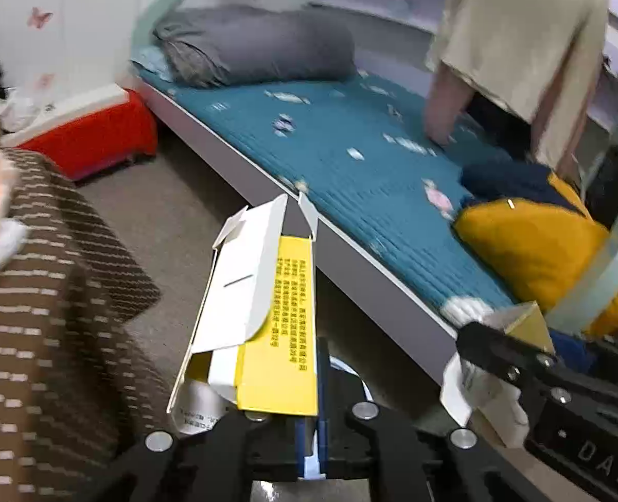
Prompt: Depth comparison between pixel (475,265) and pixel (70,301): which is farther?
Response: pixel (475,265)

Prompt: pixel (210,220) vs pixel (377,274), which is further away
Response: Probably pixel (210,220).

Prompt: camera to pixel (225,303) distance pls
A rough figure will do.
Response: Close to 0.10 m.

